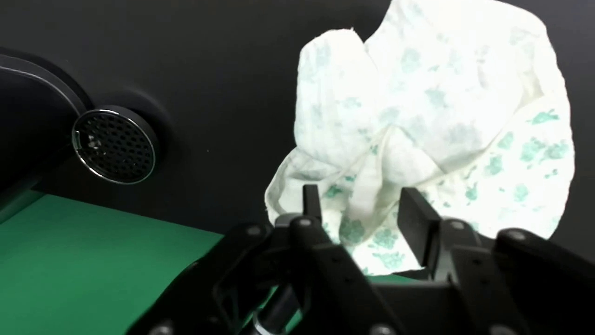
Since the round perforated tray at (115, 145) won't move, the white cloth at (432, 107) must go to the left in the image to meet it.
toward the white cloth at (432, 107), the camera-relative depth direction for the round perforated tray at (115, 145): closer
